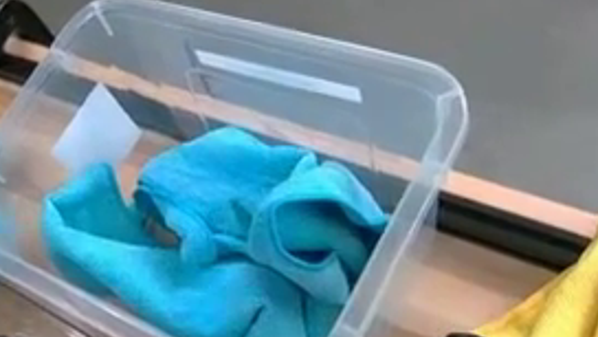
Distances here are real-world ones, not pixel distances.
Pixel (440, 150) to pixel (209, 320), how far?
148mm

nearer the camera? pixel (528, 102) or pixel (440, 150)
pixel (440, 150)

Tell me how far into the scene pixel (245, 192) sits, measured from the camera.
426mm

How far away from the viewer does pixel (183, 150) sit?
440mm

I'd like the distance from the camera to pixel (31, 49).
666mm

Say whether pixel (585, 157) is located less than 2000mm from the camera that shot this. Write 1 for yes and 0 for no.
1

